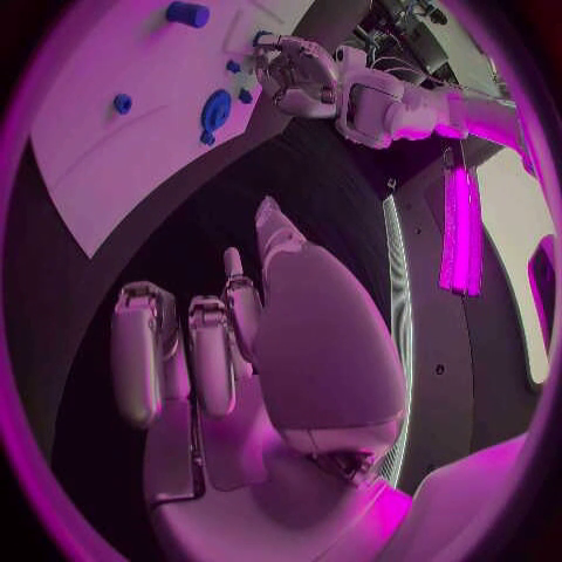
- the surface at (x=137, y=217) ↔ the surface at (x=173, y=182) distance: 8.7 centimetres
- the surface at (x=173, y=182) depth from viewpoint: 24.0 centimetres
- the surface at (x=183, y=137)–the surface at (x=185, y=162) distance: 5.2 centimetres
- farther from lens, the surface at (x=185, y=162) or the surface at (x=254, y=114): the surface at (x=254, y=114)
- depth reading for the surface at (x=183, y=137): 17.7 centimetres
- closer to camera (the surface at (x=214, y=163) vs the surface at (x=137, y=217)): the surface at (x=137, y=217)
